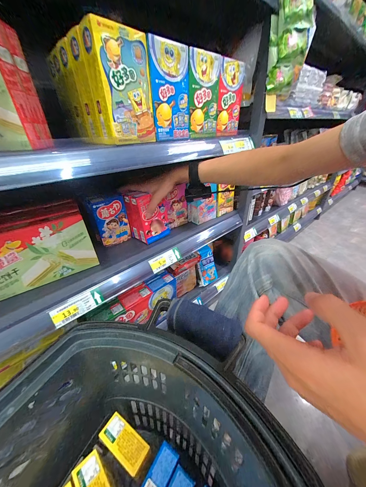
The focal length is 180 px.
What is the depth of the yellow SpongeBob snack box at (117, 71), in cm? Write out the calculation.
Opposite edges: (109, 19), (123, 144)
True size ~ 21.6 cm
Size in the image = sqrt((123 - 109)**2 + (144 - 19)**2) = 126 px
Distance from the camera = focal length * true size / size in the image = 180 * 21.6 / 126 = 30.9 cm
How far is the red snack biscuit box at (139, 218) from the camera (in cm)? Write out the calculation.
Opposite edges: (137, 192), (149, 244)
True size ~ 15.8 cm
Size in the image = sqrt((149 - 137)**2 + (244 - 192)**2) = 53 px
Distance from the camera = focal length * true size / size in the image = 180 * 15.8 / 53 = 53.7 cm
